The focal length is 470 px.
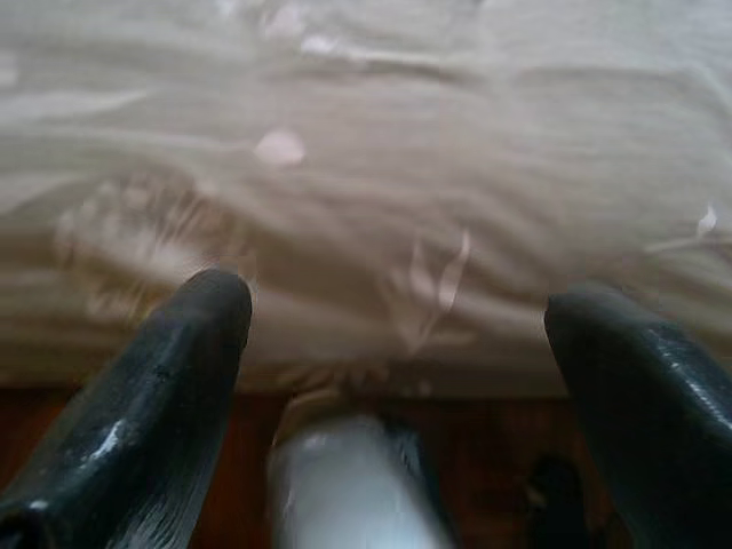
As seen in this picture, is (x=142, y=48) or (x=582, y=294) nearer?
(x=582, y=294)

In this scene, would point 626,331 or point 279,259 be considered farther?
point 279,259

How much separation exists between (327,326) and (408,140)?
0.326ft

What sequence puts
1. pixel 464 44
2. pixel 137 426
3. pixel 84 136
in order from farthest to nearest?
pixel 464 44, pixel 84 136, pixel 137 426

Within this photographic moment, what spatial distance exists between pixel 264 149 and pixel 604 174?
0.559 feet

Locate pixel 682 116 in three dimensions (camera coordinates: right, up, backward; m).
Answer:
(0.172, 0.088, -0.248)

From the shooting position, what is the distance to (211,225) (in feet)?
0.693

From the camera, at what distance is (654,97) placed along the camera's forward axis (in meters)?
0.249

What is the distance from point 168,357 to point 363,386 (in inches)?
7.70

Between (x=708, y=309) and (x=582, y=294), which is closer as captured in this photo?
(x=582, y=294)

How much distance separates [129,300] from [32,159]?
0.245ft

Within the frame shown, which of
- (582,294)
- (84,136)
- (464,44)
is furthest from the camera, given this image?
(464,44)

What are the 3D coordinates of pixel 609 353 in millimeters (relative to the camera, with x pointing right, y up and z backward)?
(41, -13, -78)

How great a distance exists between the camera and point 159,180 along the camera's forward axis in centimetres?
21.0

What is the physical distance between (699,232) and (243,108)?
0.779 ft

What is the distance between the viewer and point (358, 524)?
186mm

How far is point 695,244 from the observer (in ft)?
0.767

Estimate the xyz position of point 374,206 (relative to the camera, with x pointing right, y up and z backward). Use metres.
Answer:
(0.004, 0.033, -0.219)

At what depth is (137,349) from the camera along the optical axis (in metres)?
0.066

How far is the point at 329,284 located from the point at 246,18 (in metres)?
0.142

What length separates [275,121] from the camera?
221 millimetres

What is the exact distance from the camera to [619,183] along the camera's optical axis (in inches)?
9.22

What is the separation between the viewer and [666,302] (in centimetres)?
23.6
